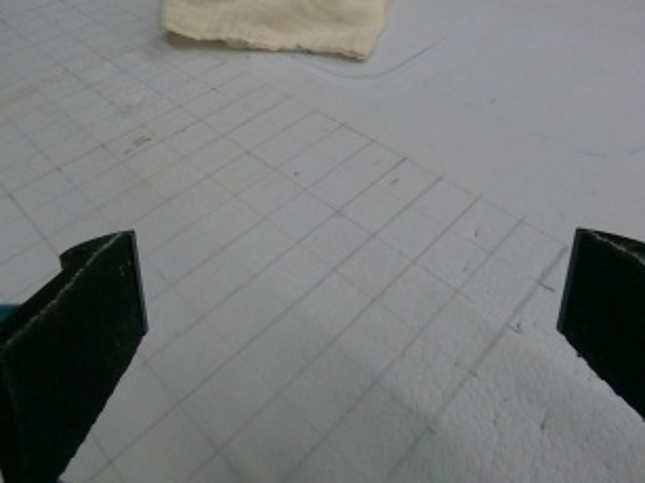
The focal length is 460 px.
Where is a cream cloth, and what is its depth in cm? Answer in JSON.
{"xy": [297, 15], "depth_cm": 30.6}
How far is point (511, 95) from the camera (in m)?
0.247
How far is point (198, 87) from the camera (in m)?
0.262
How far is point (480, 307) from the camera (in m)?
0.159
